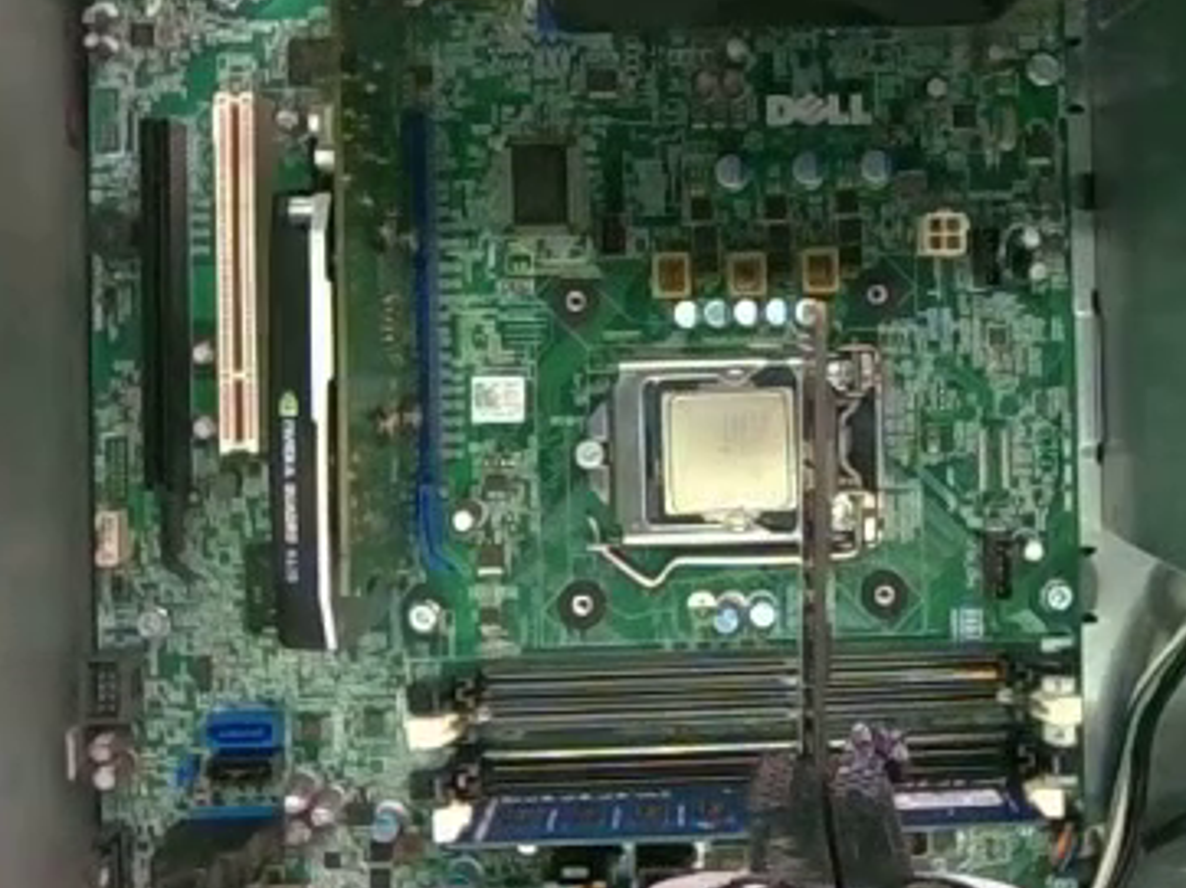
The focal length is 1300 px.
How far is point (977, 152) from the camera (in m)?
0.328
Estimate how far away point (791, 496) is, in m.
0.320
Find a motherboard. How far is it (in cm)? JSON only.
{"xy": [476, 296], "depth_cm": 32.3}
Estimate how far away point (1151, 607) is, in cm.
33.7
